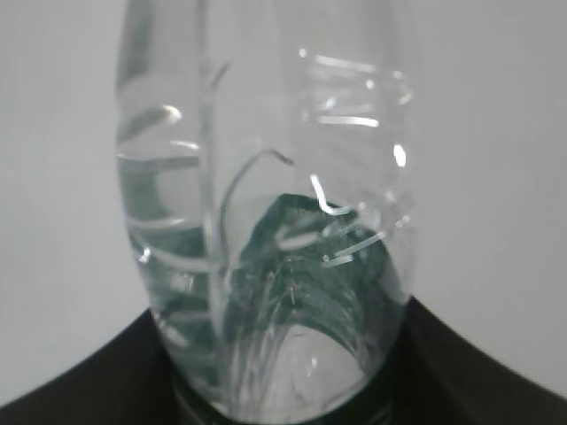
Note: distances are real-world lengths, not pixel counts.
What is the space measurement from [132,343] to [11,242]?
261mm

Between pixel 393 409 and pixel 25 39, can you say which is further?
pixel 25 39

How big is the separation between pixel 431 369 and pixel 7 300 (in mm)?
303

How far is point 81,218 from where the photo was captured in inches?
14.33

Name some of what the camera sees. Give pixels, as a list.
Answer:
- bottle (267, 222)

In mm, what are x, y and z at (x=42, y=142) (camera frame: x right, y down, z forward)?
(-177, -40, 321)

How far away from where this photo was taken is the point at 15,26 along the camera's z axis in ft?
0.961

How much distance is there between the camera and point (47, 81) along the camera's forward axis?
325mm

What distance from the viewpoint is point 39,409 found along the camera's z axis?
0.061 meters

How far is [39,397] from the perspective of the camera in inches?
2.57

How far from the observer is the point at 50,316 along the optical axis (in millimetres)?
332

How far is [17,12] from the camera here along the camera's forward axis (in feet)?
0.962

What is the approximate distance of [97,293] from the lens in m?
0.393

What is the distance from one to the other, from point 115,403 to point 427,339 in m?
0.055

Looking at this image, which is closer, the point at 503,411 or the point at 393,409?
the point at 503,411

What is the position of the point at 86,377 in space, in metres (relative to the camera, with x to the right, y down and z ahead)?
(-0.032, 0.029, 0.071)

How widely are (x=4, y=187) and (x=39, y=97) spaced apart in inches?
2.83

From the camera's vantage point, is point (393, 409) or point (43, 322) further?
point (43, 322)
